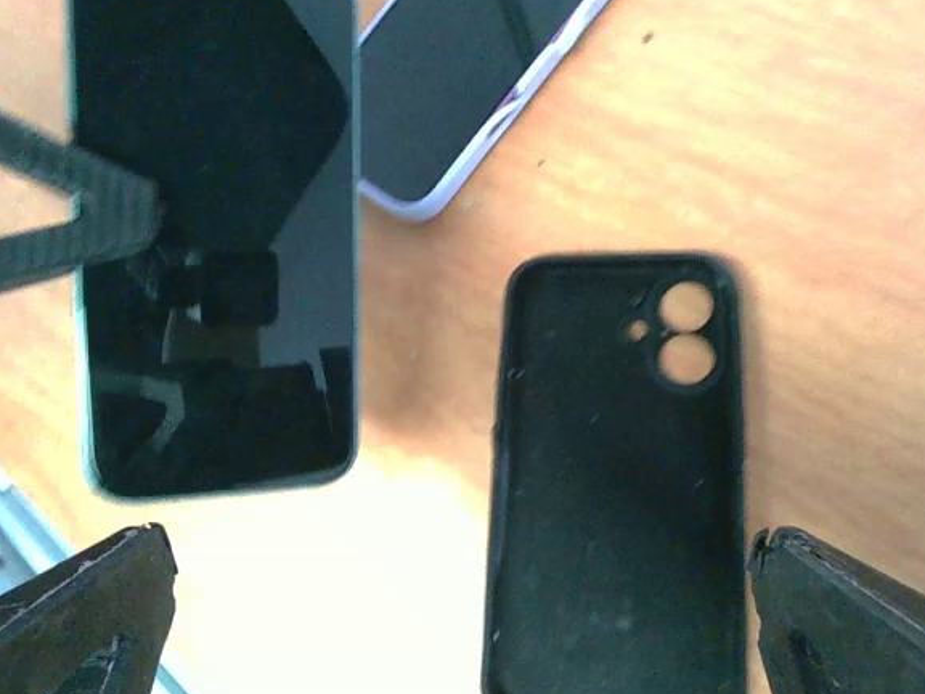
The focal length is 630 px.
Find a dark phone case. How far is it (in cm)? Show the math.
Pixel: (615, 595)
Endpoints: (493, 490), (741, 490)
Apparent span = 741 - 493 = 248 px
Actual span: about 7.6 cm
Distance = focal length * actual span / apparent span = 630 * 7.6 / 248 = 19.3 cm
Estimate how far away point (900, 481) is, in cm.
18.2
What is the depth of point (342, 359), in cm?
17.9
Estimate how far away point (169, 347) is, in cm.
16.3
